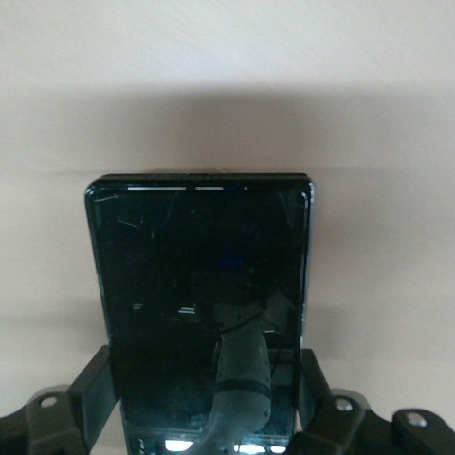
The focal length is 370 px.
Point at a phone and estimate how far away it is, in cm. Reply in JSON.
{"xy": [201, 253], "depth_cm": 11.7}
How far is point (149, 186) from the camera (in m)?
0.110
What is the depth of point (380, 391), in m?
0.188
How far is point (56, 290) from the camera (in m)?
0.171
